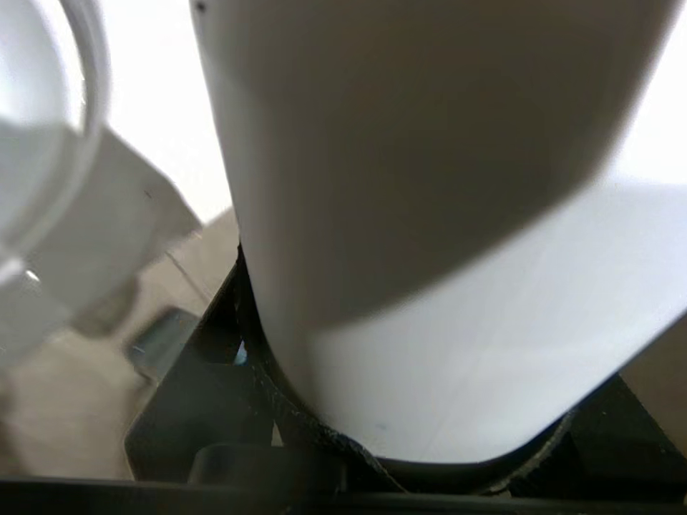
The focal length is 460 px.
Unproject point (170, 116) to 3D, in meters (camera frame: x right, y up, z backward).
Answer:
(-0.117, 0.096, -0.310)

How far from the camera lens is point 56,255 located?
31.6 centimetres

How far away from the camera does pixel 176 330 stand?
2.509 feet

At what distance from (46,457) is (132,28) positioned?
0.619 m

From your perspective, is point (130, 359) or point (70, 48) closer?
point (70, 48)

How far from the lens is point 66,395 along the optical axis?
654mm

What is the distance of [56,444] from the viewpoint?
0.644 metres

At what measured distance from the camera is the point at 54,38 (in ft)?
1.017

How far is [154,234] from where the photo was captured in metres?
0.316

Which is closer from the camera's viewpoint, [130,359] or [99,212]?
[99,212]

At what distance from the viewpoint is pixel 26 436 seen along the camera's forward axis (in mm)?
619

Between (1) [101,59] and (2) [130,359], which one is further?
(2) [130,359]

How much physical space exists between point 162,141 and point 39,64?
11.6 centimetres

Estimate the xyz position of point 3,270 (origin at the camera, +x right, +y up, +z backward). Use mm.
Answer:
(-242, -9, -322)

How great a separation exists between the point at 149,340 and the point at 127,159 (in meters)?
0.506

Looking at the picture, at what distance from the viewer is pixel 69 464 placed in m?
0.657

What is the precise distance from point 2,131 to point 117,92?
0.445 feet
